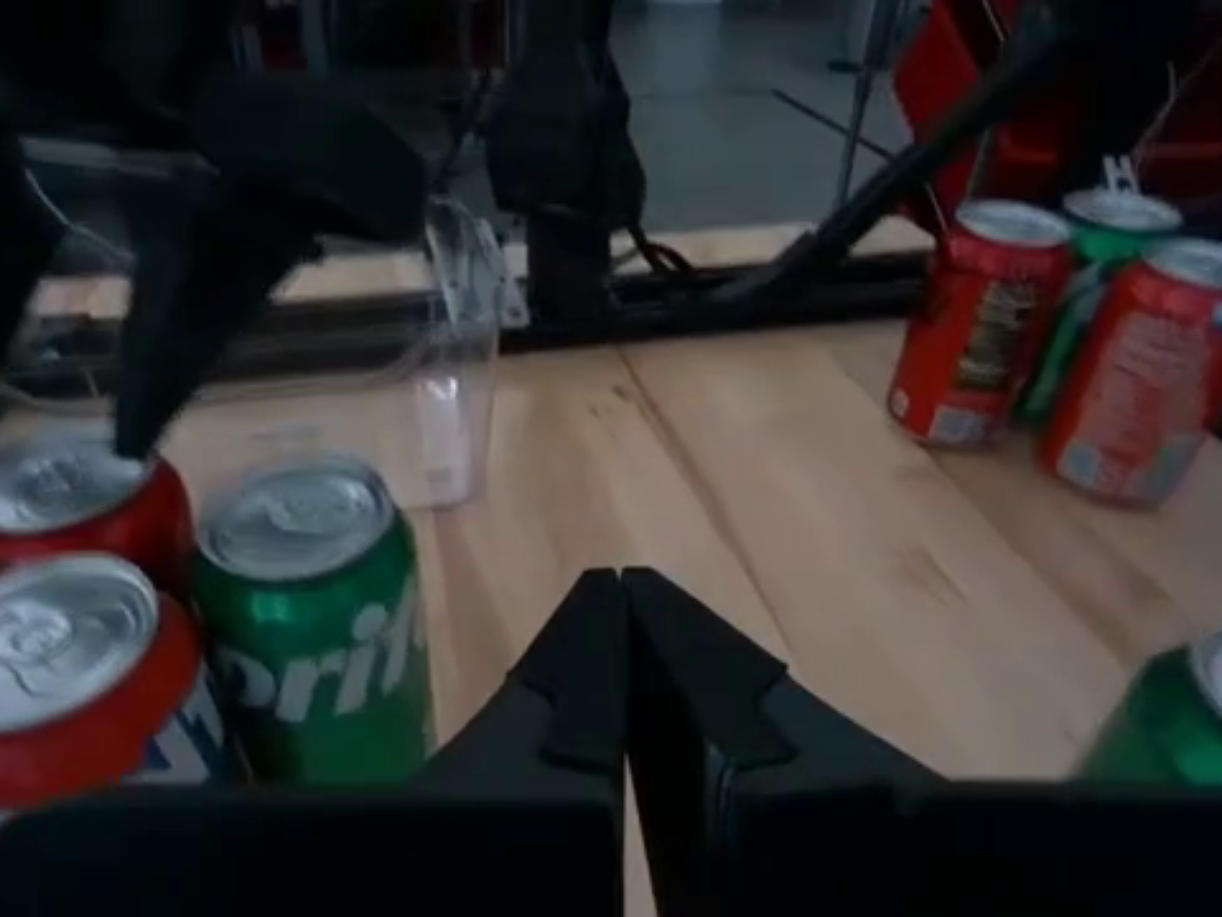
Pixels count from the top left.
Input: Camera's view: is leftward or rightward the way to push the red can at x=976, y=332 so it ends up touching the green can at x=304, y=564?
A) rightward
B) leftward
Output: B
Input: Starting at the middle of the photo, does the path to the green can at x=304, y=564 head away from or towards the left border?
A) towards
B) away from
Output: A
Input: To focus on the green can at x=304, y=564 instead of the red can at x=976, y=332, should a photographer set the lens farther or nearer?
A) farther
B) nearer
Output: B
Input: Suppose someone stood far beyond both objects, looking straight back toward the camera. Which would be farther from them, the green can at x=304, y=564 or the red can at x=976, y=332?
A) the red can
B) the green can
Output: B
